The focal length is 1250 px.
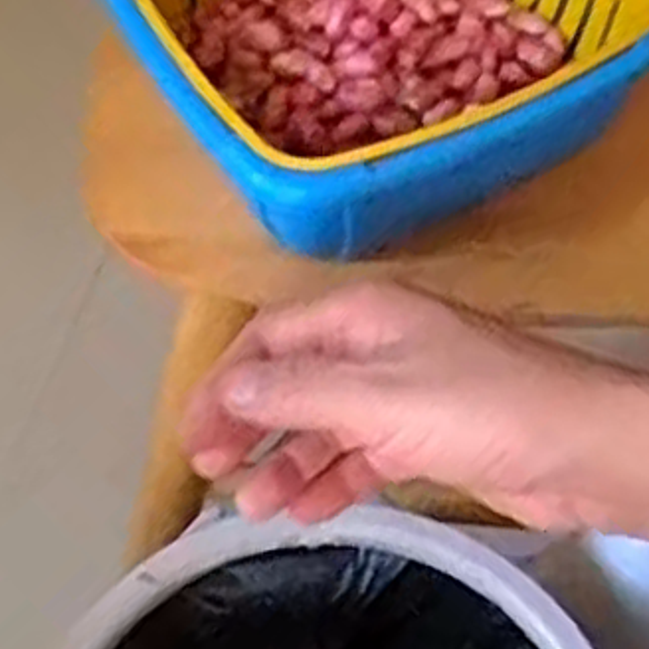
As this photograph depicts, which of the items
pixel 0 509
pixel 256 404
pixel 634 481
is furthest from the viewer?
pixel 0 509

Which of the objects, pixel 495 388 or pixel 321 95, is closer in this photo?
pixel 495 388

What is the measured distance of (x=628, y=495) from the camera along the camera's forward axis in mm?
340

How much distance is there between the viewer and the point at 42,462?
1067 mm

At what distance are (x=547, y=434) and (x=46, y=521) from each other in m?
0.782

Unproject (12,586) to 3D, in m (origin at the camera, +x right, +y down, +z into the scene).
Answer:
(-0.252, 0.212, 1.028)

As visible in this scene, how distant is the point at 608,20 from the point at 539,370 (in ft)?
0.739

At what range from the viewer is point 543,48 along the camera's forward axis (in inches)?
21.01

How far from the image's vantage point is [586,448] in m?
0.337

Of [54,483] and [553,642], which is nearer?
[553,642]

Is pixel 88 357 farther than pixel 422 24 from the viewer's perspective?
Yes

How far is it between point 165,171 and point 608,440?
0.855ft

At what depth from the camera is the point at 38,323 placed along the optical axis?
1.093 metres

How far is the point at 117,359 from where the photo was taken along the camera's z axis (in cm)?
110.8

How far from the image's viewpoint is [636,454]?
1.097ft

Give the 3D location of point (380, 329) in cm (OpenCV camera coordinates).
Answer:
(1.7, 0.1, 36.9)

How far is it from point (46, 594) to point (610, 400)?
0.784 metres

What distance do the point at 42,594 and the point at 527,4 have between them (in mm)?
676

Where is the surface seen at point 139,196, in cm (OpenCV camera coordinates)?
(-7.8, -5.4, 52.8)

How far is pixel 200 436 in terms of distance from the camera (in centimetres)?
40.2

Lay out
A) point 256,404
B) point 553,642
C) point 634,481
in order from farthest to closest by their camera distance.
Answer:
point 553,642, point 256,404, point 634,481

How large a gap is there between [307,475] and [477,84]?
196 mm

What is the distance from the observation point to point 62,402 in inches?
42.65
